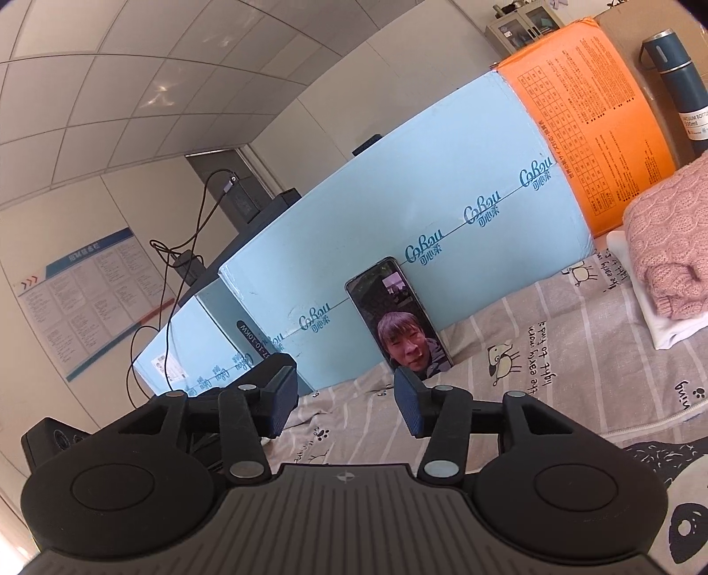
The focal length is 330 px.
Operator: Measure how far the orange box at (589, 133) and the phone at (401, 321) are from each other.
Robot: Just about 0.382 meters.
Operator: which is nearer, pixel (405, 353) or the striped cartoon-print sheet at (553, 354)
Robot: The striped cartoon-print sheet at (553, 354) is closest.
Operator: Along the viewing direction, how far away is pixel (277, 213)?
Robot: That's 0.461 meters.
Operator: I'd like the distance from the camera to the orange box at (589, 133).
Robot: Its depth is about 0.322 meters.
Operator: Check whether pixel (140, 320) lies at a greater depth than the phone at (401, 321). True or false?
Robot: True
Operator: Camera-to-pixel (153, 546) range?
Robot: Depth: 0.032 meters.
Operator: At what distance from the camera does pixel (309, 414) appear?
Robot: Approximately 0.458 meters.
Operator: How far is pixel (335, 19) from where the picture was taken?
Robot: It's about 2.453 meters away.
